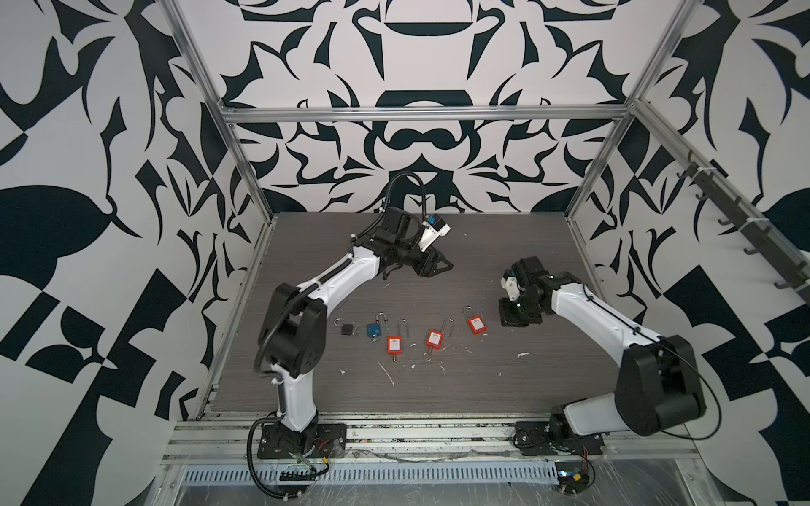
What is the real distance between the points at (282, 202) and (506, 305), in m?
0.916
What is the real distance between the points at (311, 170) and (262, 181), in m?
0.193
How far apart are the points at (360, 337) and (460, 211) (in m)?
0.649
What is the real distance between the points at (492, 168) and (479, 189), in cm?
9.2
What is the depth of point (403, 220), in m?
0.732
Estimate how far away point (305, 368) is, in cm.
52.1
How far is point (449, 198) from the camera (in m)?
1.242
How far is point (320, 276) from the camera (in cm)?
56.4
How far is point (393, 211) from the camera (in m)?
0.717
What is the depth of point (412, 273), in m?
0.803
